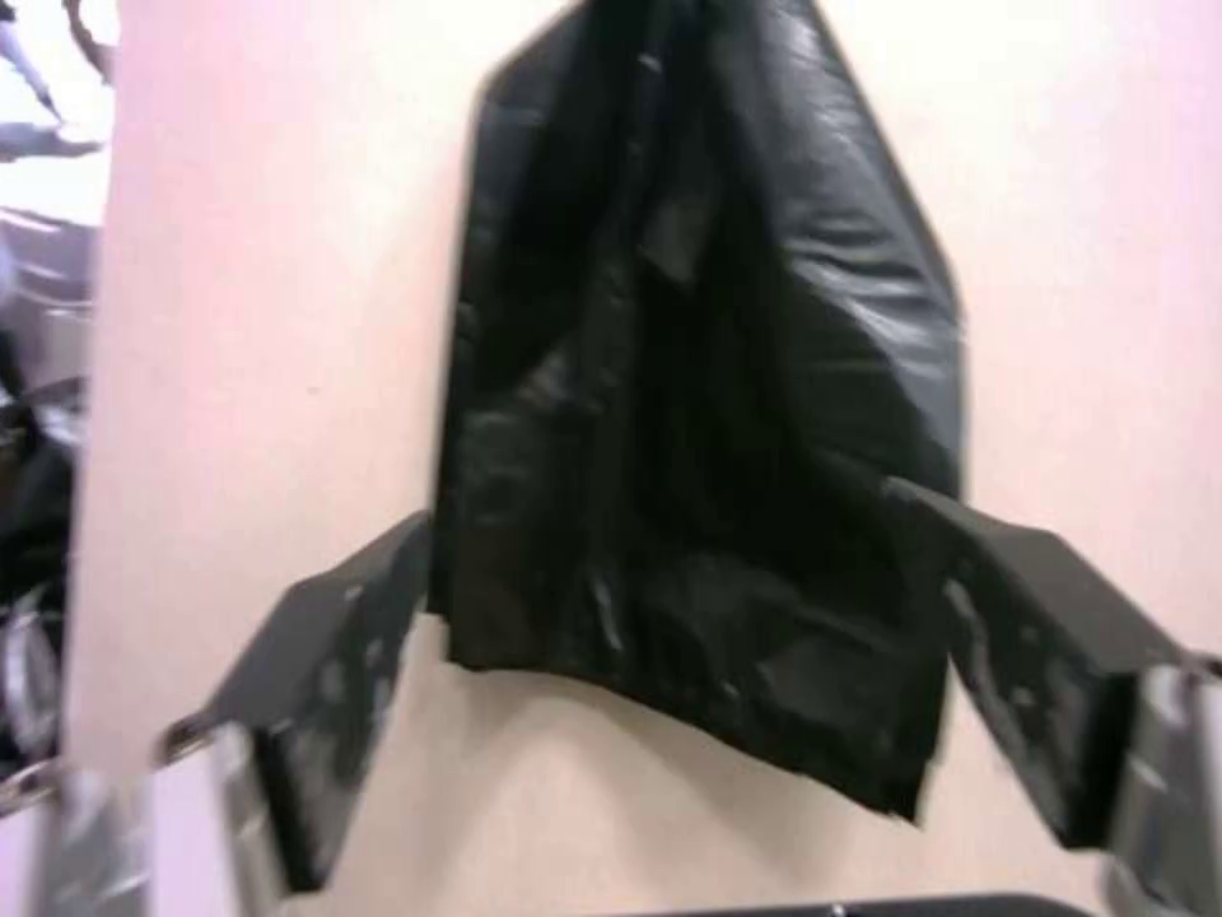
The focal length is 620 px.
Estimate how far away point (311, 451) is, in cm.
51.8
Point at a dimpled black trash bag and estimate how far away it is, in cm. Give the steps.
Pixel: (707, 322)
Edges: (450, 378), (960, 416)
Size in pixels = √((960 − 450)² + (416 − 378)²) = 511 px
Real size ≈ 29.8 cm
Distance = focal length × real size ÷ size in pixels = 620 × 29.8 ÷ 511 = 36.2 cm
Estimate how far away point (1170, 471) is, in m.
0.343
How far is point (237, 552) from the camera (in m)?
0.548
